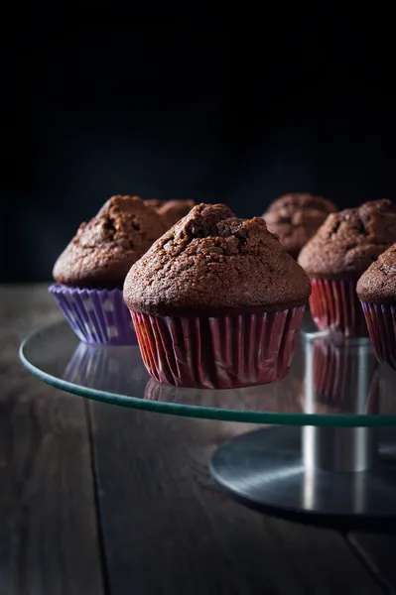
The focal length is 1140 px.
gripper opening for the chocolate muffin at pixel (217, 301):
7.2 cm
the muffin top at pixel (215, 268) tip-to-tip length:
6.7 cm
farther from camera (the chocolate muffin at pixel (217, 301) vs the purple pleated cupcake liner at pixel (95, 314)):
the purple pleated cupcake liner
